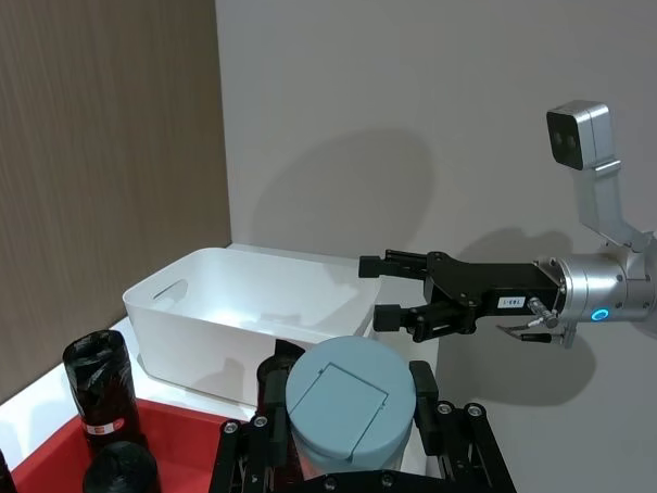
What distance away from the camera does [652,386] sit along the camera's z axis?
0.855 meters

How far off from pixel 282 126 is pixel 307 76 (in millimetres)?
112

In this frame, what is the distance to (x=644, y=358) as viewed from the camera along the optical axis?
33.11 inches

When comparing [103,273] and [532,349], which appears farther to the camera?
[532,349]

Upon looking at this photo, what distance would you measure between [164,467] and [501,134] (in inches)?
28.36

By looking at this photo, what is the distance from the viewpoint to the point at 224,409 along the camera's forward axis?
1.669 ft

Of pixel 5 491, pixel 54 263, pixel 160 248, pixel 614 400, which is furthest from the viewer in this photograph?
pixel 614 400

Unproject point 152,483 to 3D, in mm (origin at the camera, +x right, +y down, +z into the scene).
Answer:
(-99, 133, 239)

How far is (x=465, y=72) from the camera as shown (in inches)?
29.34

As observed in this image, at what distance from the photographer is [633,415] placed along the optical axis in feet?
2.916

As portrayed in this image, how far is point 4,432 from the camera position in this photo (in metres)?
0.474

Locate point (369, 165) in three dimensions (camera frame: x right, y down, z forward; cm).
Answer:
(8.2, -16.2, 85.3)

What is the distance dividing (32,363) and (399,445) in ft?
1.853

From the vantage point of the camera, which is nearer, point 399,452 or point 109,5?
point 399,452

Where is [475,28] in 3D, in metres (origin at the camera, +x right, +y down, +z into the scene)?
(0.249, -0.370, 0.717)

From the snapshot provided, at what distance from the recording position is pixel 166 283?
59.9cm

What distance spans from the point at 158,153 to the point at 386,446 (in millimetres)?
692

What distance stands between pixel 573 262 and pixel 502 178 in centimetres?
49.5

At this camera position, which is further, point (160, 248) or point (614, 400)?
point (614, 400)

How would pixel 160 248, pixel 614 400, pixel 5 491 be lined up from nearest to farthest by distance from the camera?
pixel 5 491 → pixel 160 248 → pixel 614 400

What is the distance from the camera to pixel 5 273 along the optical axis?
498 millimetres

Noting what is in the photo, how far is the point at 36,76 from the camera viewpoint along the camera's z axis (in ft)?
1.646

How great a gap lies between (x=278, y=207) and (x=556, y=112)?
70.3 centimetres
